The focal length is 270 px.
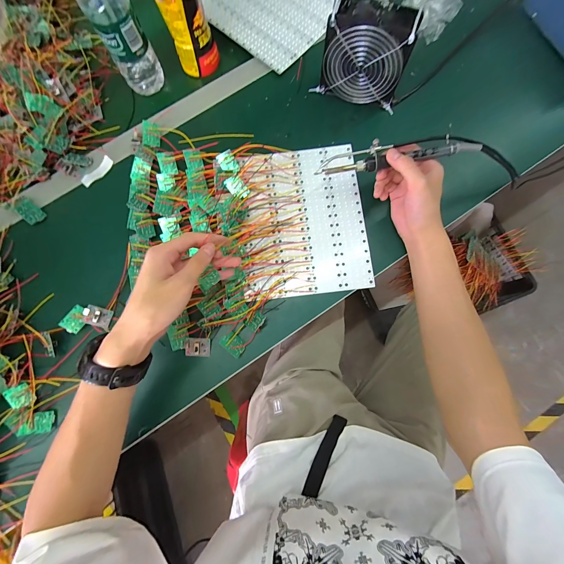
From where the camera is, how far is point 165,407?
1.294 feet

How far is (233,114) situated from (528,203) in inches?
62.43

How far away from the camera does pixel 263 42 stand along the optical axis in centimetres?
48.2

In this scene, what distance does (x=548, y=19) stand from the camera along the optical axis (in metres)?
0.458

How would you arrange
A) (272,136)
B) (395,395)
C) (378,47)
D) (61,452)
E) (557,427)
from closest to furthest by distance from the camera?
(61,452) < (378,47) < (272,136) < (395,395) < (557,427)

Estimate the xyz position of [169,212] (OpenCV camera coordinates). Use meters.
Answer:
(-0.173, -0.107, 0.417)

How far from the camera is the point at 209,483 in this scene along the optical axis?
1034mm

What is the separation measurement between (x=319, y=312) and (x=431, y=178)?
23.8 cm

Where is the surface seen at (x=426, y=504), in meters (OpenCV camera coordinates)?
(0.227, 0.350, 0.426)

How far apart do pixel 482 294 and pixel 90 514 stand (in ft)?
3.762

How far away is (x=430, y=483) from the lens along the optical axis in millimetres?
445

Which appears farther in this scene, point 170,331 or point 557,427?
point 557,427

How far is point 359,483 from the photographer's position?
1.414 ft

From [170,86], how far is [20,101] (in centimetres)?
23.9

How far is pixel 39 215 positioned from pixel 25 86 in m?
0.213

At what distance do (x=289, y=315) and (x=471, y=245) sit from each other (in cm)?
87.2

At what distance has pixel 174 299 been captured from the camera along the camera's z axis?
276 mm

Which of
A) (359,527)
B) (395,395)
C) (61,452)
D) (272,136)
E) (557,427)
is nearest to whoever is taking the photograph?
(61,452)

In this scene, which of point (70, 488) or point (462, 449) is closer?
point (70, 488)

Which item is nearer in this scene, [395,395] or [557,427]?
[395,395]

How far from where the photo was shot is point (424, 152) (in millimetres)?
358

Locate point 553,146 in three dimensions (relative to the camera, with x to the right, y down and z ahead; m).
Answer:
(0.455, -0.227, 0.454)

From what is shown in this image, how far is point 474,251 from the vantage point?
0.943 m
